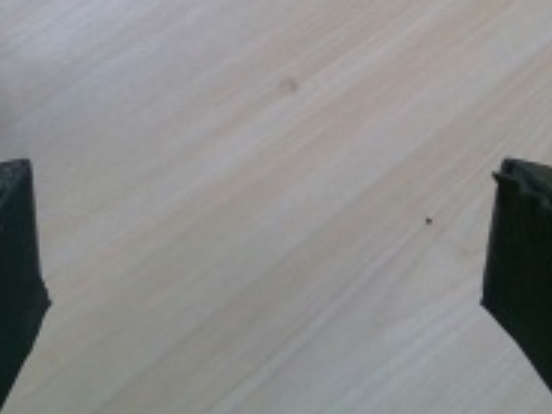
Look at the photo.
Is the gap between the camera and point x=538, y=94 smaller than 10 cm?
A: Yes
B: No

B

In the actual world, point x=442, y=112 is how far from point x=373, y=403?
A: 10.1 cm
B: 16.9 cm

A

What's the depth to point x=289, y=52?
A: 13.9 cm
B: 9.0 cm
C: 21.4 cm

C

How far is point x=373, y=403 from where the picture was taken?
A: 21.7 cm
B: 98.9 cm
C: 210.9 cm
D: 46.3 cm

A

Compute the depth of point x=232, y=67 in camera coordinates.
A: 33.8 cm
B: 20.7 cm
C: 90.5 cm
D: 55.3 cm

B

Next: point x=442, y=112 or point x=130, y=70, which is closer to the camera?
A: point x=130, y=70
B: point x=442, y=112

A

Could you tell me how far apart point x=130, y=70 and point x=538, y=94 really are?
A: 47.5 cm
B: 15.1 cm
C: 26.8 cm
D: 84.2 cm

B

Distance of point x=58, y=316 from the lens?
A: 18.4 cm
B: 10.6 cm

A

